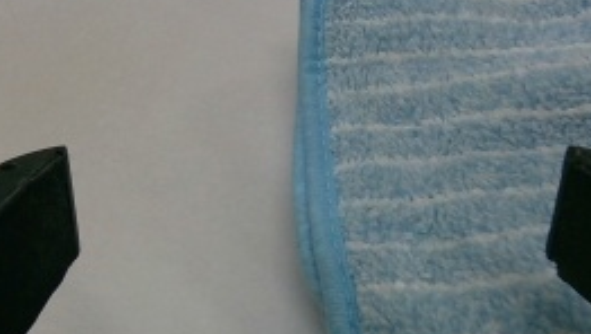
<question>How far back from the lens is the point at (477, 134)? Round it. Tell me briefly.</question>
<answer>Depth: 16 centimetres.</answer>
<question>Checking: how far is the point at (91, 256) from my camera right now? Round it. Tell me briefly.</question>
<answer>17 centimetres, roughly.</answer>
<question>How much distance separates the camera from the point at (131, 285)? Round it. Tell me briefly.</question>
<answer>Maybe 16 centimetres.</answer>
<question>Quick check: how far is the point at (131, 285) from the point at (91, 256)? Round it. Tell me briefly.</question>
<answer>2 centimetres</answer>
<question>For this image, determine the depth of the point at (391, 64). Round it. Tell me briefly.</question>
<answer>About 17 centimetres.</answer>
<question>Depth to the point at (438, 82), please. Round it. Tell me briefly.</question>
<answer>About 17 centimetres from the camera.</answer>
